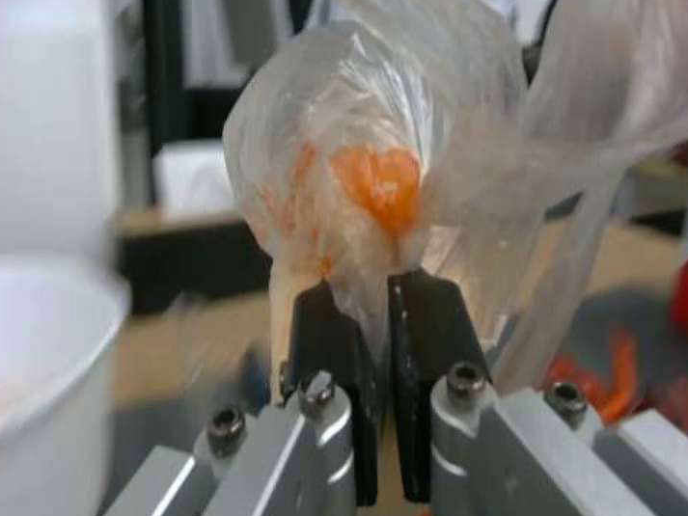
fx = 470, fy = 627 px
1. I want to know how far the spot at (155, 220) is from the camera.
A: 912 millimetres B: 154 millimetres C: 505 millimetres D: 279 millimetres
C
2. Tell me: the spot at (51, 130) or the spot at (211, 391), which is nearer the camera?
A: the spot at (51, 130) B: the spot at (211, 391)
B
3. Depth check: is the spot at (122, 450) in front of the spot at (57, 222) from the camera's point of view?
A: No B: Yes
B
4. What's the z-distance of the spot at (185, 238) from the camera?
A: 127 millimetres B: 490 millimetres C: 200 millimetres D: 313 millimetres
B
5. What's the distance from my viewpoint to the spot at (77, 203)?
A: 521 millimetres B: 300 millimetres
A
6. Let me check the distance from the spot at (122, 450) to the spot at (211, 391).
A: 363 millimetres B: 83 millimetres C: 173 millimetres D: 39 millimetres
B
